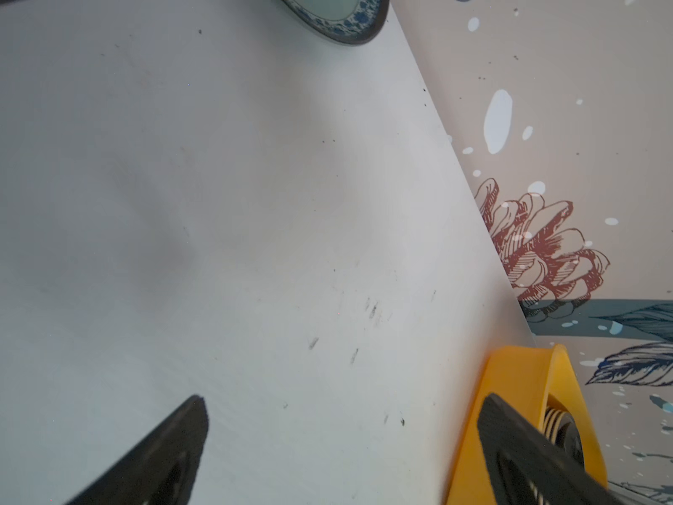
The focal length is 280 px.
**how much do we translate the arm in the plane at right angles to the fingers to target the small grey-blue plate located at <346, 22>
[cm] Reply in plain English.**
Move 0.7 cm right and 13.4 cm up to align with the small grey-blue plate located at <346, 22>.

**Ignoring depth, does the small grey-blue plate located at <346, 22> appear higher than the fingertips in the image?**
Yes.

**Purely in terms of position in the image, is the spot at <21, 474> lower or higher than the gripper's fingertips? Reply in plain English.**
The spot at <21, 474> is lower in the image.

